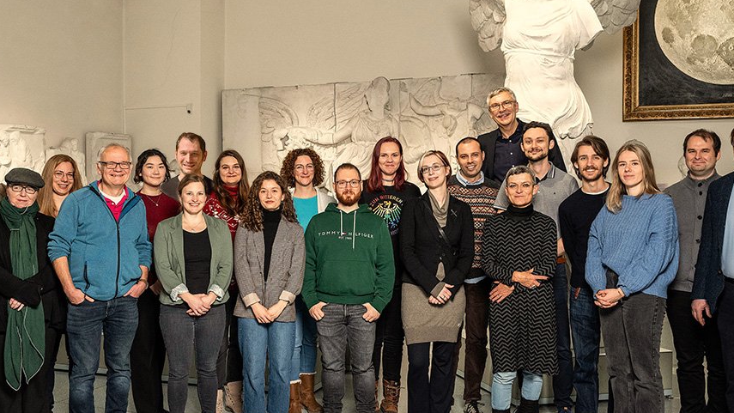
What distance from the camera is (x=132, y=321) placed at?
4218mm

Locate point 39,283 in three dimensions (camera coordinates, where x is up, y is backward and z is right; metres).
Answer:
(-0.38, -4.06, -1.63)

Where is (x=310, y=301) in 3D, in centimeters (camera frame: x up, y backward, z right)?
(-51, -442, -30)

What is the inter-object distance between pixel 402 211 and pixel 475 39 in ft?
19.0

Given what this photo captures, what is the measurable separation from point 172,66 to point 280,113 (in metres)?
1.58

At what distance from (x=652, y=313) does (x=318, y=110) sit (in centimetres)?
666

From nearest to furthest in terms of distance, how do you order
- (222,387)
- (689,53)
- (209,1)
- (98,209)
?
(98,209), (222,387), (689,53), (209,1)

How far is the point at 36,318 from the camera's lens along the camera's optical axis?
406 centimetres

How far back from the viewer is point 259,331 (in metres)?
4.39

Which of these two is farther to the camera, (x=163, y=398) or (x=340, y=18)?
(x=340, y=18)

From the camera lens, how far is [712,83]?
892cm

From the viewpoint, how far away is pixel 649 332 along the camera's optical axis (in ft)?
13.3

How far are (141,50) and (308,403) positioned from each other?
702cm

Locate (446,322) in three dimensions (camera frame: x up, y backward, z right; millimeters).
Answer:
(-605, -4334, 416)

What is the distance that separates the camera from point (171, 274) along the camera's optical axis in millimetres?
4188

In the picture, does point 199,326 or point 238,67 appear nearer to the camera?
point 199,326

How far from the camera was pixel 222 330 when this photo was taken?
4330 mm

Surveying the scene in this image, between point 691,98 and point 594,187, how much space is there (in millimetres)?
5126

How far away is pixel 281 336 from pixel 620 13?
16.9ft

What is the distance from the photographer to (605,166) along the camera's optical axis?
14.7 ft

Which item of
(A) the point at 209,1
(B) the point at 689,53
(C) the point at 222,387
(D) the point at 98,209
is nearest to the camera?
(D) the point at 98,209

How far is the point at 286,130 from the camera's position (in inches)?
404

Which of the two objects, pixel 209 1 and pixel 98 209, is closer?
pixel 98 209
